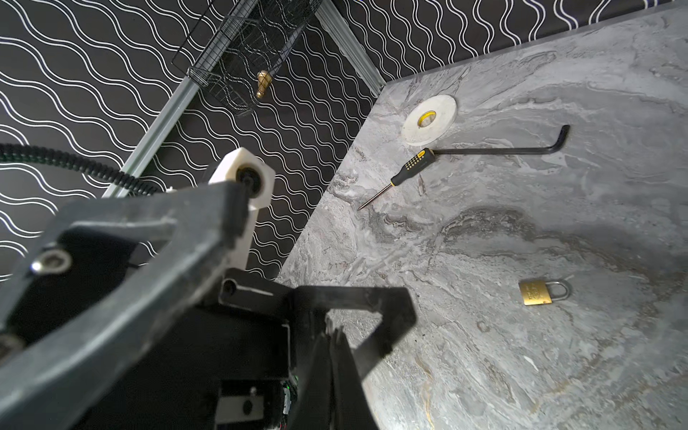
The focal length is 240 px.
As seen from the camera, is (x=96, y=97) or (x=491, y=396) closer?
(x=491, y=396)

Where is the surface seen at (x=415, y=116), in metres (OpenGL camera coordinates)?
(0.189, 0.198, -0.548)

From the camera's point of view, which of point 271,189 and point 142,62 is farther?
point 142,62

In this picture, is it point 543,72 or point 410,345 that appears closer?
point 410,345

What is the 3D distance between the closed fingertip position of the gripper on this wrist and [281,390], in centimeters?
6.3

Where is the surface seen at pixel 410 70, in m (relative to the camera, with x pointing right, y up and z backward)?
(0.224, 0.368, -0.683)

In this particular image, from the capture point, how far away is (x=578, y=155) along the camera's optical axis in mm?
306

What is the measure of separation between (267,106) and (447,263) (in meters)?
0.536

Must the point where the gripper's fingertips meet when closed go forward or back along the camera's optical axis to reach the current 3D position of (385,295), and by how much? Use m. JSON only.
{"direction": "forward", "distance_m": 0.020}

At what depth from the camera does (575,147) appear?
0.313 m

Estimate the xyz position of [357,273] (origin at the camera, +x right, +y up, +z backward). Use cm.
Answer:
(4.9, -11.7, -46.4)

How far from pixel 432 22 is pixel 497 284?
21.31 inches

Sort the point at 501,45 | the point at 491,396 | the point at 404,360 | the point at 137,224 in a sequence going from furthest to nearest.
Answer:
1. the point at 501,45
2. the point at 404,360
3. the point at 491,396
4. the point at 137,224

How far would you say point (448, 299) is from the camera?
1.092ft

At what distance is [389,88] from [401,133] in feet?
0.731

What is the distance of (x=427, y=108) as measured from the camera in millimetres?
533

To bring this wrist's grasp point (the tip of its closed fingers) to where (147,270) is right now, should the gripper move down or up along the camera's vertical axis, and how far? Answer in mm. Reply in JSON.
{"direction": "up", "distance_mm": 39}

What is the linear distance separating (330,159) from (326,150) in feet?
0.104

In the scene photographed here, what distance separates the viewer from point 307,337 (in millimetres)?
133

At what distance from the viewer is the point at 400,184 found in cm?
49.6

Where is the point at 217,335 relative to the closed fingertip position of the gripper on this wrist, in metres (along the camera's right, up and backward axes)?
(-0.052, -0.005, -0.017)

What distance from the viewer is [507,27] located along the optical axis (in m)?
0.470

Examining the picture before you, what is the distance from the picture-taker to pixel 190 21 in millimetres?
494

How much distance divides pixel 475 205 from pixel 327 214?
34.6cm

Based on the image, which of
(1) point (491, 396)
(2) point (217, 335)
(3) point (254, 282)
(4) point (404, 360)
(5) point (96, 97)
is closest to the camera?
(2) point (217, 335)

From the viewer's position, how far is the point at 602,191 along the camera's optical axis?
27.5 centimetres

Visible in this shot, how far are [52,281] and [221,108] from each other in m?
0.579
